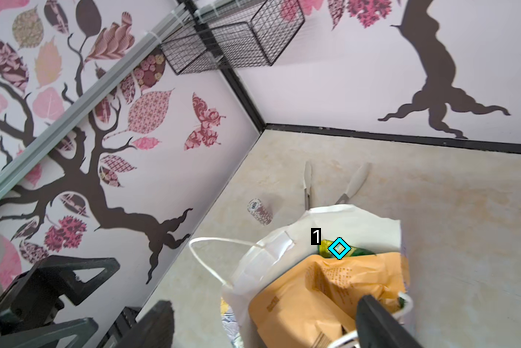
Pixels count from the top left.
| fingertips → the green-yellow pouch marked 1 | 291 millimeters |
